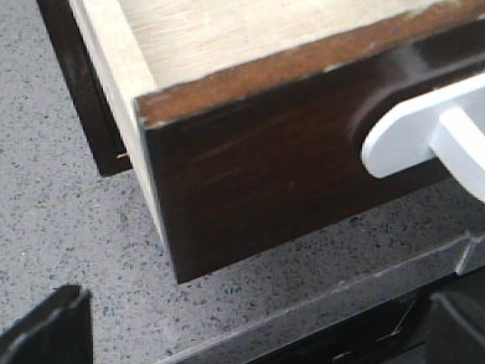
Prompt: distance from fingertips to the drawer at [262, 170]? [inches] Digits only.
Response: 2.0

